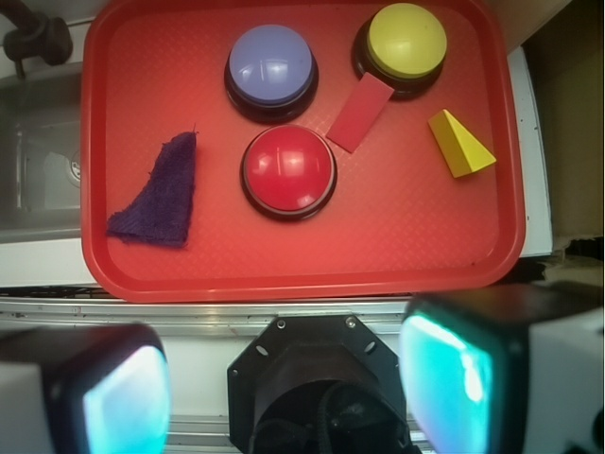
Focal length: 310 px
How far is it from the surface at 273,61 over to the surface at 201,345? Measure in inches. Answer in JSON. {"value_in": 10.2}
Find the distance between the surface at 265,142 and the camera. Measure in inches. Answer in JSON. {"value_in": 10.4}
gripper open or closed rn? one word Open
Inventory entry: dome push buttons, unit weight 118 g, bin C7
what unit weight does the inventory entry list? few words 118 g
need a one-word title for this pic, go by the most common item Buttons
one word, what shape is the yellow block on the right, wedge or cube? Wedge
